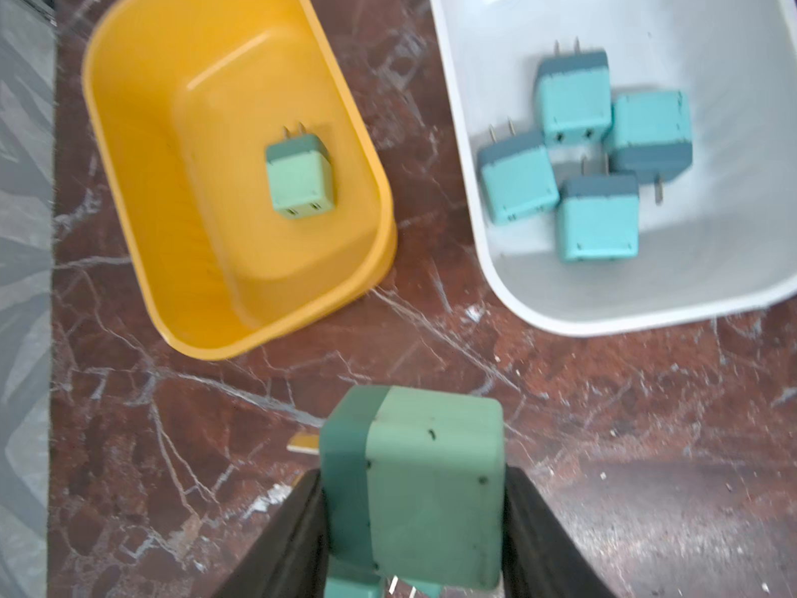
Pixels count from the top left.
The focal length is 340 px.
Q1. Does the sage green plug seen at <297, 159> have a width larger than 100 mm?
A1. no

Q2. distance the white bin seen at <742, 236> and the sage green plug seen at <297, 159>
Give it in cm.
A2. 27.2 cm

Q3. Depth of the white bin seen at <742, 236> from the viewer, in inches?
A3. 7.3 in

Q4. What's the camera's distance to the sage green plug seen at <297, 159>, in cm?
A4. 23.5 cm

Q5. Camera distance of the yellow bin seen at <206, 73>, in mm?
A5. 283 mm

